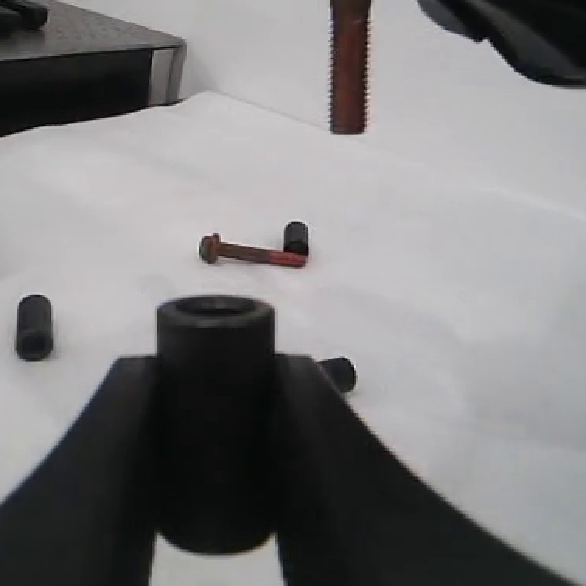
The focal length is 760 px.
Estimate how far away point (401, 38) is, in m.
0.804
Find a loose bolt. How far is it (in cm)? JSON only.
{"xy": [251, 251], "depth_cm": 51.6}
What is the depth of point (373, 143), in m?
0.852
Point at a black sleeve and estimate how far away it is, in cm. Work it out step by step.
Position in the image: (212, 420)
Edges: (216, 296), (216, 554)
Span in the image = 554 - 296 = 258 px
Actual span ≈ 3.6 cm
Distance = focal length * actual span / span in the image = 760 * 3.6 / 258 = 10.6 cm
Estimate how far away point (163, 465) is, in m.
0.109
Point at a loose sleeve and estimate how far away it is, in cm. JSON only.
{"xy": [296, 238], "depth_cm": 53.5}
